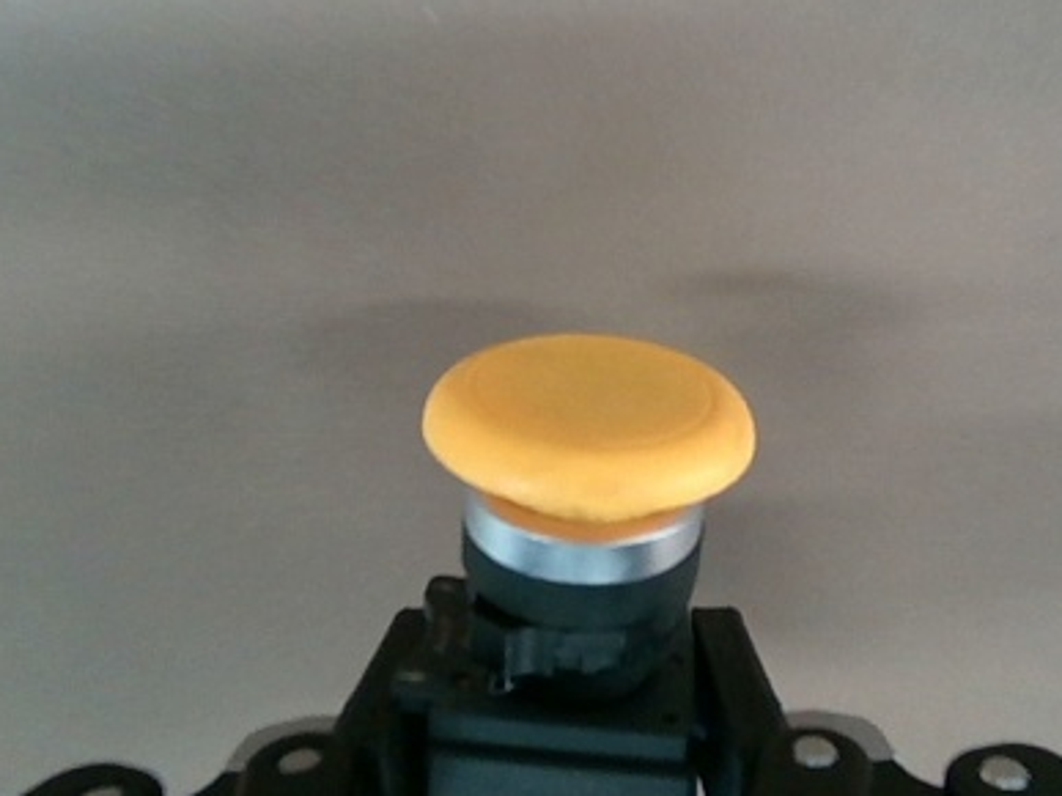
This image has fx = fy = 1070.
object width the yellow button - 37 millimeters.
depth reading for the yellow button - 117 millimeters.
